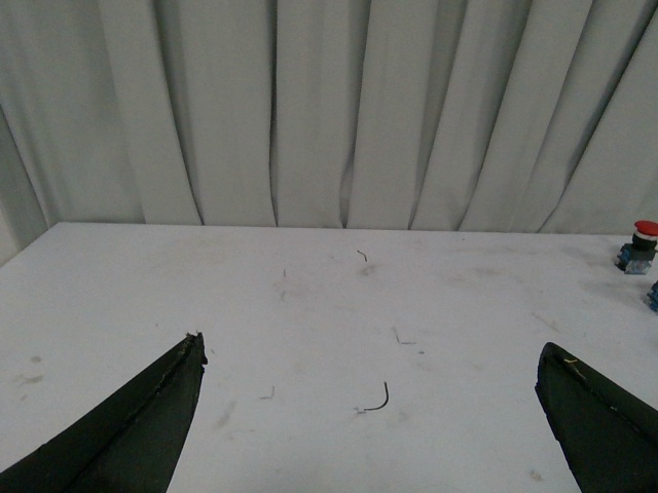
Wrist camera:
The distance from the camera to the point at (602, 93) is 22.0 inches.
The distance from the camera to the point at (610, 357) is 18.0 inches.
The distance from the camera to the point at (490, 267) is 24.1 inches.
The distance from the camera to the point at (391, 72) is 20.7 inches.
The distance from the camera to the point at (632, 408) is 3.0 inches.
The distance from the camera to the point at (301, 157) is 23.9 inches.
